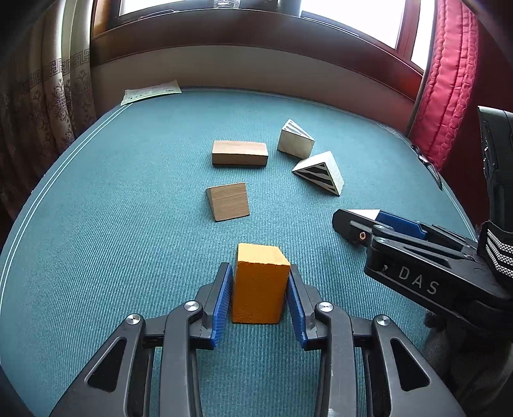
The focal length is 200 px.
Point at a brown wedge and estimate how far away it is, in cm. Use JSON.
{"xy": [228, 201], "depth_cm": 15.6}
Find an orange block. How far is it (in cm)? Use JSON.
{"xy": [260, 282], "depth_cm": 10.6}
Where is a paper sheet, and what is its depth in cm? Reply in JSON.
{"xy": [151, 91], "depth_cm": 35.0}
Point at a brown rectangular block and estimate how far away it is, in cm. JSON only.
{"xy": [239, 153], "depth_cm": 19.7}
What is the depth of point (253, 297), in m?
0.11
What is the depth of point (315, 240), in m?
0.16
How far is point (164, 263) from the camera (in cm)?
12.5
